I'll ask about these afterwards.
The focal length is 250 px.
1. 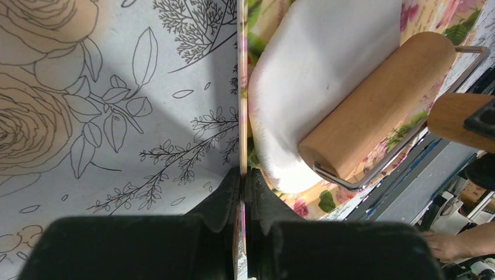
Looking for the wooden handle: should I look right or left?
right
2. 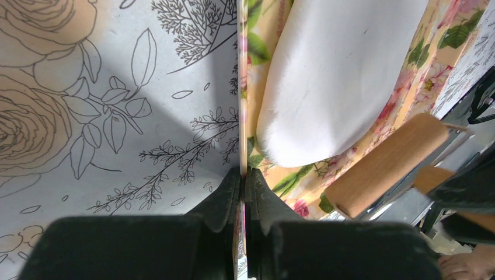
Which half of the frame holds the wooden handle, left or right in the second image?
right
